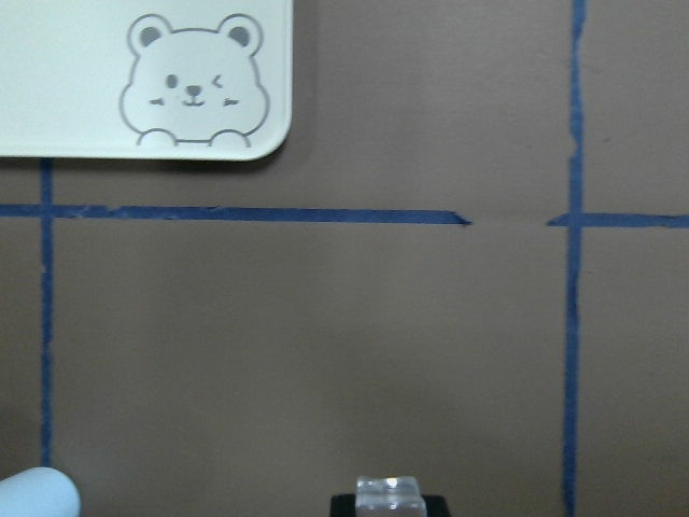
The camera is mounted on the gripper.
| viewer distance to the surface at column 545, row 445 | 36.3 cm |
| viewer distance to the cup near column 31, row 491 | 34.6 cm |
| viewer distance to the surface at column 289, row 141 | 37.0 cm |
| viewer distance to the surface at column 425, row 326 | 36.7 cm |
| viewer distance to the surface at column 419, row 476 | 36.9 cm |
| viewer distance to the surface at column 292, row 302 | 37.3 cm |
